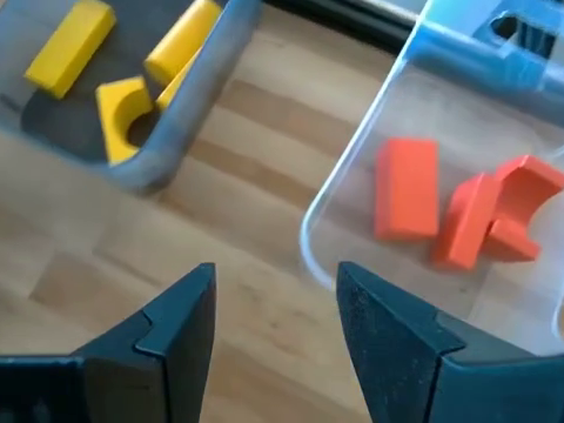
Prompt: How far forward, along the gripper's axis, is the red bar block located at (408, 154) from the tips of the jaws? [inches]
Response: 5.4 in

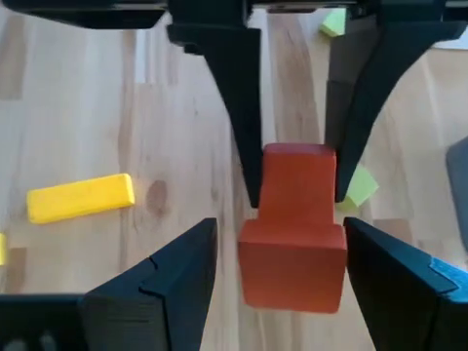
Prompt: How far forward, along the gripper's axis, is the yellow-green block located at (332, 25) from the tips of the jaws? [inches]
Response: 10.6 in

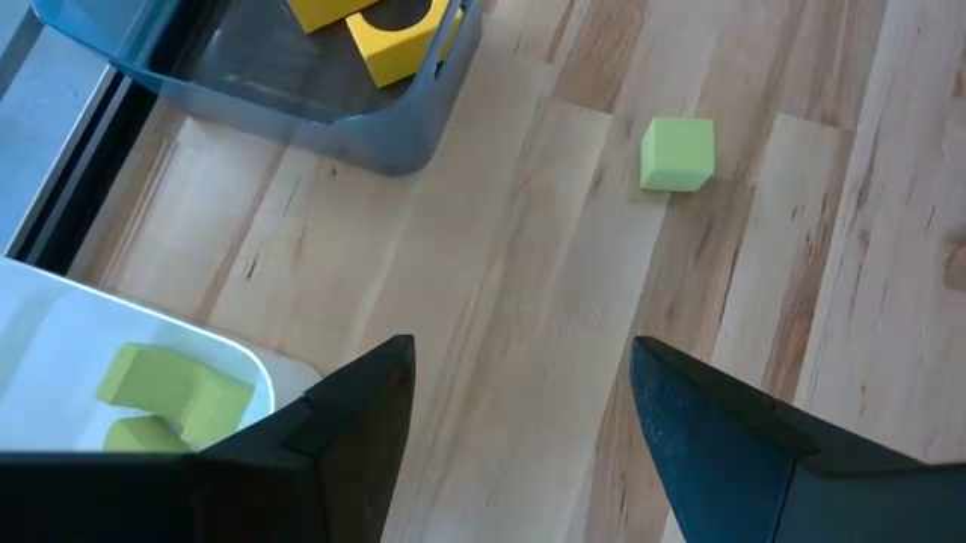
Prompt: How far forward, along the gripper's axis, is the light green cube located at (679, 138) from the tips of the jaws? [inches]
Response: 6.4 in

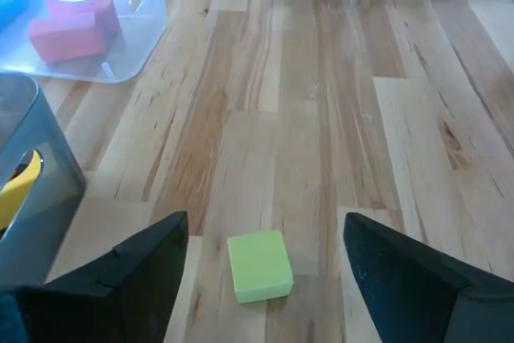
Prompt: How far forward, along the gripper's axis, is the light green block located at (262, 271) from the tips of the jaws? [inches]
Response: 1.4 in

